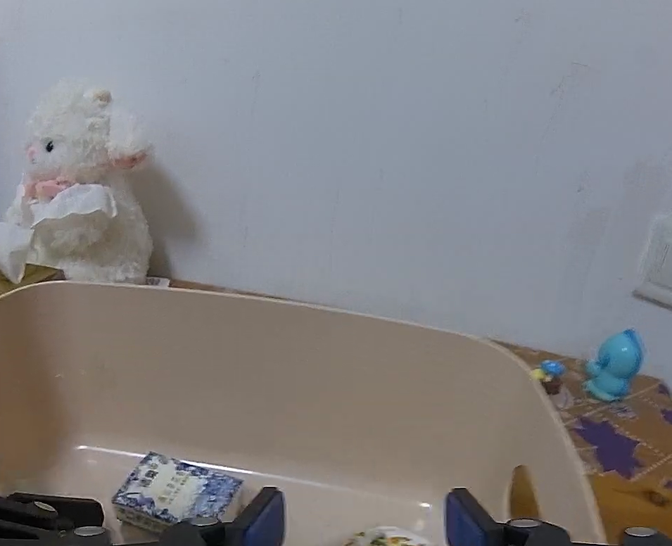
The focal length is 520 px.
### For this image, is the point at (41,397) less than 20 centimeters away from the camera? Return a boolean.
False

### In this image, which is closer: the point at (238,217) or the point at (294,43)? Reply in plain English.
The nearer one is the point at (294,43).

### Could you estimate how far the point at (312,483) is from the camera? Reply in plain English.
About 30.4 centimeters.

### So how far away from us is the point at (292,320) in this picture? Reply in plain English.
The camera is 27.8 centimeters from the point at (292,320).

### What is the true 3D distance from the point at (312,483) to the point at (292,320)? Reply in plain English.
I'd say 10.6 centimeters.

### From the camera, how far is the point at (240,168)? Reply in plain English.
Maybe 53.6 centimeters.

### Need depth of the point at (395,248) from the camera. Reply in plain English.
About 53.3 centimeters from the camera.

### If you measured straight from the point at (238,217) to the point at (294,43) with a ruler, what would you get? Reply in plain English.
Around 19.1 centimeters.

